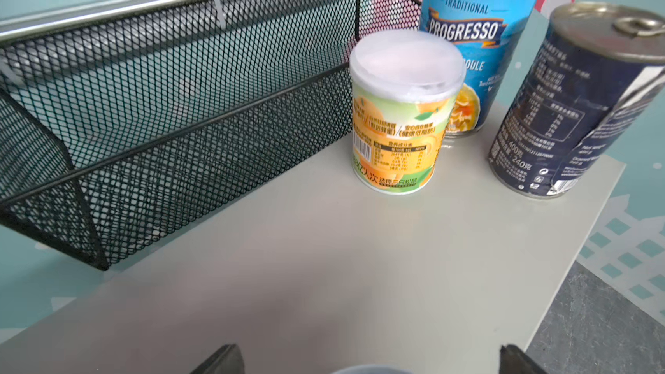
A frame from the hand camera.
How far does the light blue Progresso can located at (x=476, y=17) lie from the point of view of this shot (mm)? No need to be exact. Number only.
183
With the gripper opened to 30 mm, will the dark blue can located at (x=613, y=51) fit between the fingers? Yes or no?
No
